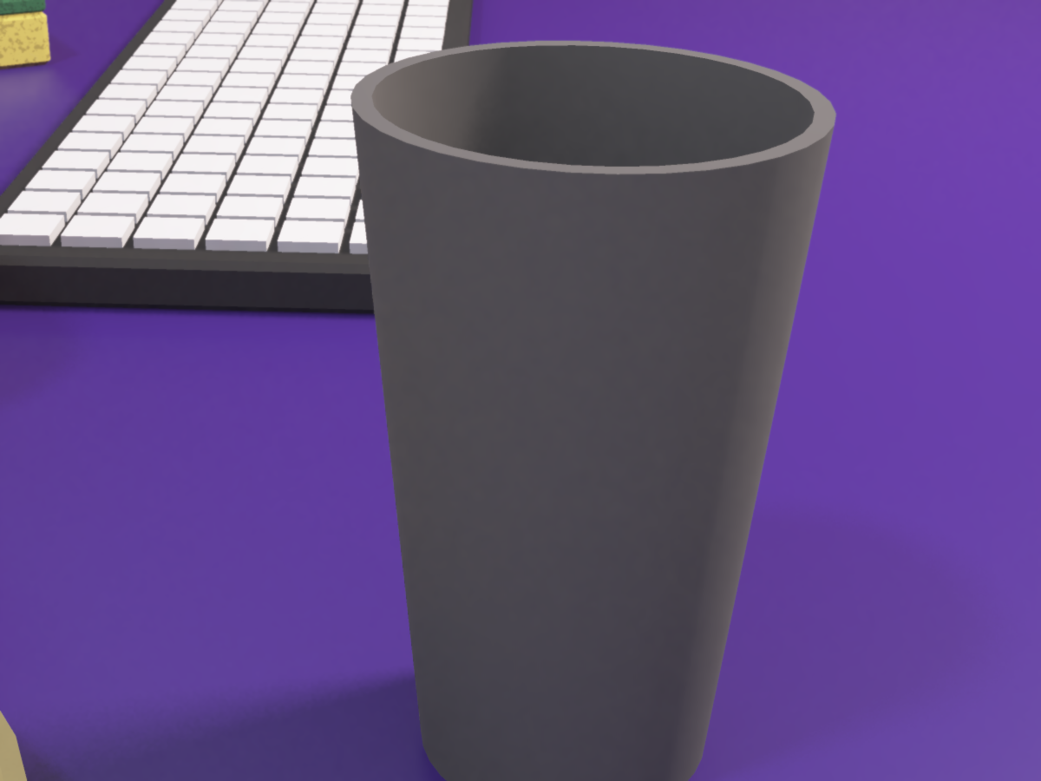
Query: Where along the depth axis is the surface at (248, 420), counting from the camera?
Result: 39.1 centimeters
Query: For the surface at (752, 386) and the surface at (353, 665), which is farther from the camera?
Result: The surface at (353, 665)
Query: What's the depth of the cup @ (579, 382) in this frame?
Result: 22.6 centimeters
